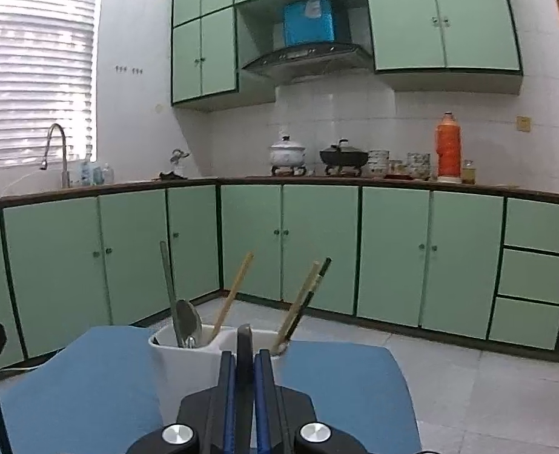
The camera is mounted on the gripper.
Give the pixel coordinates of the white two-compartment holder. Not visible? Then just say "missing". [177, 368]
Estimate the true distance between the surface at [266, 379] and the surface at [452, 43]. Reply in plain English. A string stretched from the surface at [266, 379] to the surface at [452, 43] would measure 6 ft.
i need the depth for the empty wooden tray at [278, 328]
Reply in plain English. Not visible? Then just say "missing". missing
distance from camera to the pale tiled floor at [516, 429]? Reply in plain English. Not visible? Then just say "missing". In camera coordinates, the pale tiled floor at [516, 429] has a depth of 3 ft.
